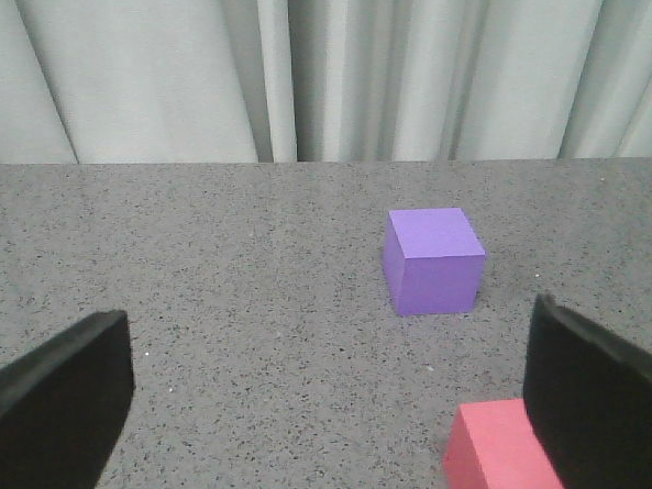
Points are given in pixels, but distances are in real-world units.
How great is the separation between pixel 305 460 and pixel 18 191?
16.16 inches

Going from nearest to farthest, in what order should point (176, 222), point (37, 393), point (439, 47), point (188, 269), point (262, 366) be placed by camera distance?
point (37, 393) < point (262, 366) < point (188, 269) < point (176, 222) < point (439, 47)

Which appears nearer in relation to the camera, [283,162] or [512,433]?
[512,433]

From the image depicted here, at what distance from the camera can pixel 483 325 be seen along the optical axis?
41.8cm

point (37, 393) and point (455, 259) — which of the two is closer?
point (37, 393)

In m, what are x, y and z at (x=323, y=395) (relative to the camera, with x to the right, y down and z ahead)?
(-0.001, 0.100, 0.367)

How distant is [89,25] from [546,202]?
48.5 centimetres

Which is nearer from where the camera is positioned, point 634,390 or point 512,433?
point 634,390

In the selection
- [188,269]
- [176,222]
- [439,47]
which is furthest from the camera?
[439,47]

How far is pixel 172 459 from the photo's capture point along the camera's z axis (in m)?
0.330

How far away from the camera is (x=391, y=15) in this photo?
55.5 cm

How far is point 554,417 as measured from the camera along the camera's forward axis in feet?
0.293

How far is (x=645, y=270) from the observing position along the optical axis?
0.476 meters

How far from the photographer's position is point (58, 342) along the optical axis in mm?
80

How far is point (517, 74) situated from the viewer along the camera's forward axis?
1.886 feet

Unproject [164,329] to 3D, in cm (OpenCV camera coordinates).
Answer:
(-12.1, 6.3, 40.9)

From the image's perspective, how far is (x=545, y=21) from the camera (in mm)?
537

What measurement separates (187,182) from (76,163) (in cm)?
13.3

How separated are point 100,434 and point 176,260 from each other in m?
0.397

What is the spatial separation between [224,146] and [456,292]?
314 millimetres

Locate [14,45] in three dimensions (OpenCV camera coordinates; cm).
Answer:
(-29.2, -18.7, 50.2)

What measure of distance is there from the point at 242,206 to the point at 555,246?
0.300 metres

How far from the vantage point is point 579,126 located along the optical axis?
0.625 m
